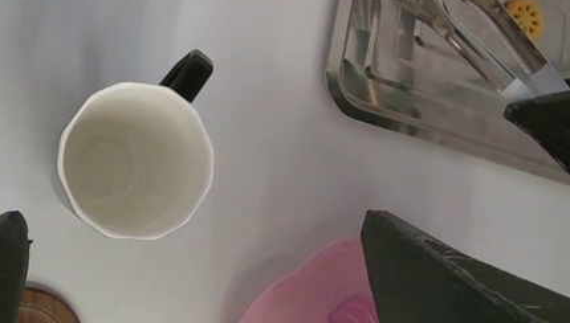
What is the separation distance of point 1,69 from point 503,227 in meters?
0.456

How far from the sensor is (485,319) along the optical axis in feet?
0.302

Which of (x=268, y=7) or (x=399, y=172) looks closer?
(x=268, y=7)

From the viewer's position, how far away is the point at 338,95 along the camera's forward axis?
0.477 meters

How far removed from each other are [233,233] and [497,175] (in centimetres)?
27.0

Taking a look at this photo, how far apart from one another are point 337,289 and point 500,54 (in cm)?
22.3

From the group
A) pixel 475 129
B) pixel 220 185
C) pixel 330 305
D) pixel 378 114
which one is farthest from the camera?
pixel 475 129

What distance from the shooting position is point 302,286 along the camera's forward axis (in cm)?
44.2

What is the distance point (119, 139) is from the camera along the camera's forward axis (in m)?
0.381

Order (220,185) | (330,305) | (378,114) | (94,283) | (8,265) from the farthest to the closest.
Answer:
(378,114)
(330,305)
(220,185)
(94,283)
(8,265)

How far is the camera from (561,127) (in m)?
0.419

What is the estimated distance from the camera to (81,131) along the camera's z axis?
0.361m

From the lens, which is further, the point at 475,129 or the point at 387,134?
the point at 475,129

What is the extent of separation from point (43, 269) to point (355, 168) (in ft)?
0.858

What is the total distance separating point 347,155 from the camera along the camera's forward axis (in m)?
0.487

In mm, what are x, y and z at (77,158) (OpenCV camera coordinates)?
(-142, -2, 374)

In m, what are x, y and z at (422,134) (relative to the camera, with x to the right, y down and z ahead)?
(0.116, -0.024, 0.516)

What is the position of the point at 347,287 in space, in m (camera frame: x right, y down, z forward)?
(0.048, 0.102, 0.470)

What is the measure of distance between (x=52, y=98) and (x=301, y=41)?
20.4 centimetres

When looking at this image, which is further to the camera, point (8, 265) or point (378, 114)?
point (378, 114)

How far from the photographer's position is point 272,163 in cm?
45.3

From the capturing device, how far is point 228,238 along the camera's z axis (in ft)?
1.422

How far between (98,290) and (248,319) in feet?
0.360
